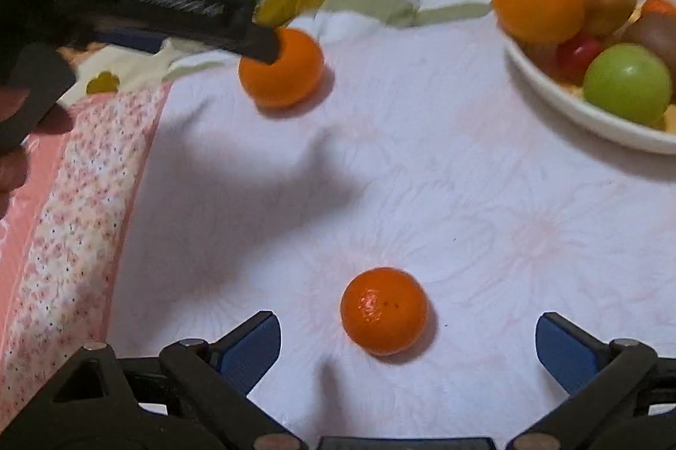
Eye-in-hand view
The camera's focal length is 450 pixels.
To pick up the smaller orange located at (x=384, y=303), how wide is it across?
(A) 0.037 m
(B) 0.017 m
A
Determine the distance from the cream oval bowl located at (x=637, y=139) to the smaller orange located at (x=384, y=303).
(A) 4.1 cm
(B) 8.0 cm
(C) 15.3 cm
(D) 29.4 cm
C
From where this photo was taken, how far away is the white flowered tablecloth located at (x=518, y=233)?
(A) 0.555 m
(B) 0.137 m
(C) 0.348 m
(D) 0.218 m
D
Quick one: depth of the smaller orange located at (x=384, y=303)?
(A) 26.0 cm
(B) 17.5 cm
B
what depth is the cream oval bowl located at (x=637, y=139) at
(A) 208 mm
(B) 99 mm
A
